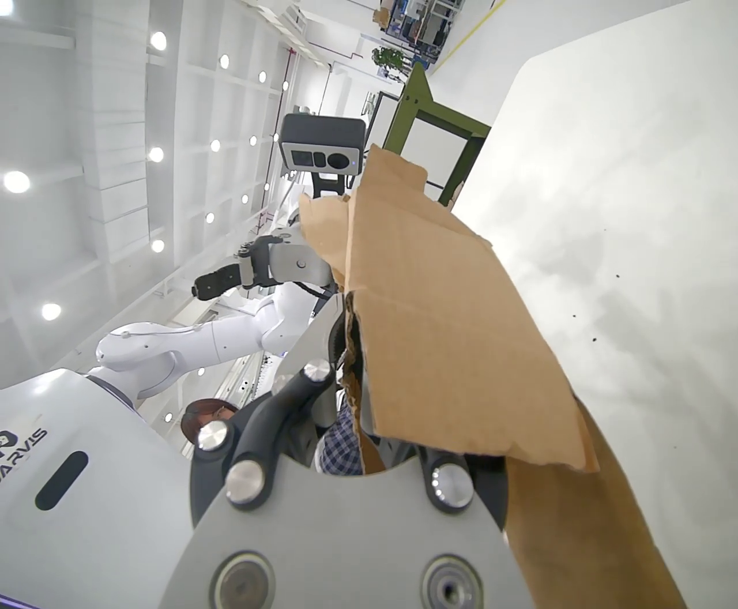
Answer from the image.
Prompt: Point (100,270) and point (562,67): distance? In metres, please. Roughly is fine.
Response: approx. 5.17 m

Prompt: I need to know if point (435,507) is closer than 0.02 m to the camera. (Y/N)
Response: N

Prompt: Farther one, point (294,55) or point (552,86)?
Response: point (294,55)

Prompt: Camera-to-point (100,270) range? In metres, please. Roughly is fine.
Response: approx. 3.66 m

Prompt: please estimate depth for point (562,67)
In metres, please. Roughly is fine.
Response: approx. 0.32 m

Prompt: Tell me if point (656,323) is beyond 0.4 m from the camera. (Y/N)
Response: N

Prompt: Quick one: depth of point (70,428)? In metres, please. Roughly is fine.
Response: approx. 0.31 m

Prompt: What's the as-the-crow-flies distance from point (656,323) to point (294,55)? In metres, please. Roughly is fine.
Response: approx. 7.84 m

